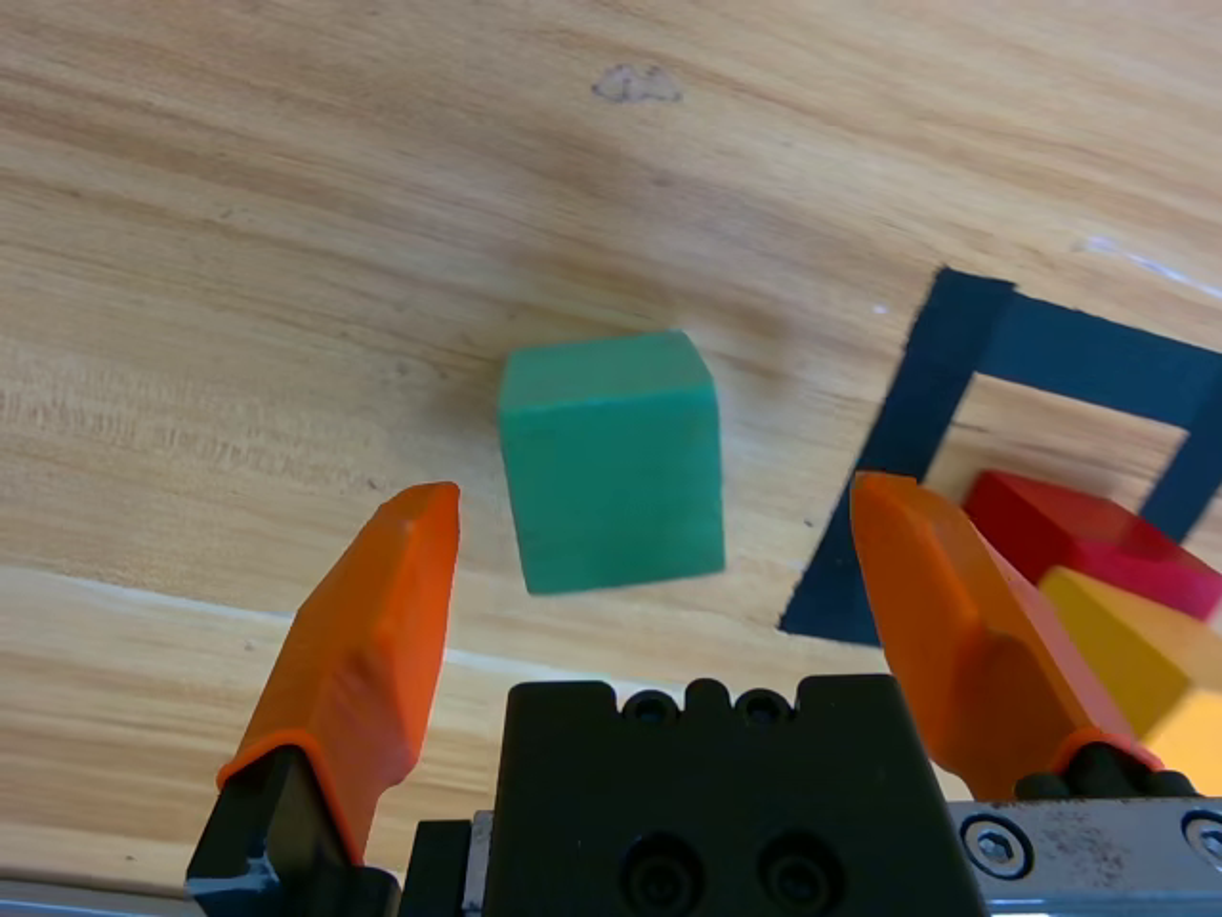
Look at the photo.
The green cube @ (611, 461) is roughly 40 millimetres across.
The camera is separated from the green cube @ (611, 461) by 139 millimetres.
